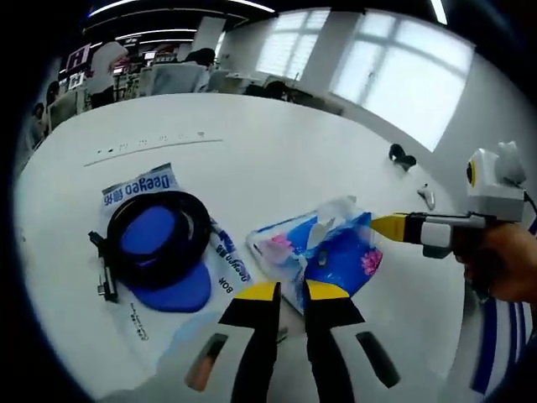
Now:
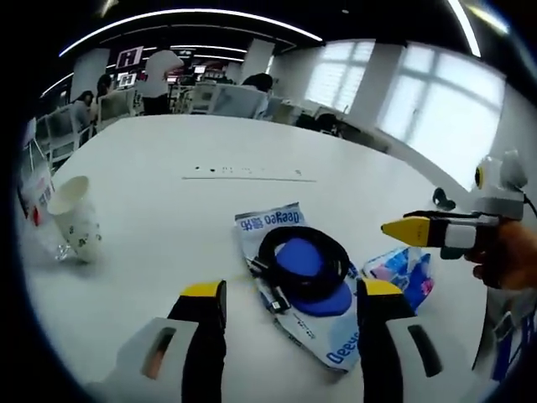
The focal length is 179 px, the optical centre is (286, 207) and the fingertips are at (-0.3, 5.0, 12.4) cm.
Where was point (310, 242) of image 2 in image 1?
[170, 209]
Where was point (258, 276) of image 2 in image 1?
[101, 255]
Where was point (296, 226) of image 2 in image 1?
[162, 191]
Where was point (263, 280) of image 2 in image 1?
[103, 259]
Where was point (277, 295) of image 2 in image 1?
[107, 279]
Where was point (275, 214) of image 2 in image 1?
[138, 182]
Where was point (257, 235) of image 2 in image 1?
[112, 209]
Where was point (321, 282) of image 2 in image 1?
[165, 261]
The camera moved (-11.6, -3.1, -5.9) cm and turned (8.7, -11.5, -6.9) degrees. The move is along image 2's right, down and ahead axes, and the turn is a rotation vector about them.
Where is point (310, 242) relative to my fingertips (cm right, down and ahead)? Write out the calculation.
Same point in image 1: (170, 209)
Lens distortion: too large to triangulate
Depth by eye ≈ 22.8 cm
Right of the camera ≈ 3.2 cm
Down from the camera ≈ 4.6 cm
From the fingertips = (right, down, depth) − fingertips = (3.2, 4.6, 22.8) − (-0.3, 5.0, 12.4) = (3.5, -0.4, 10.4) cm
Between the fingers? no
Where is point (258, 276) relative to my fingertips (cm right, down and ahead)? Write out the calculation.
Same point in image 1: (101, 255)
Lens distortion: too large to triangulate
Depth by eye ≈ 16.7 cm
Right of the camera ≈ -2.8 cm
Down from the camera ≈ 6.9 cm
From the fingertips = (right, down, depth) − fingertips = (-2.8, 6.9, 16.7) − (-0.3, 5.0, 12.4) = (-2.5, 1.9, 4.3) cm
Between the fingers? no
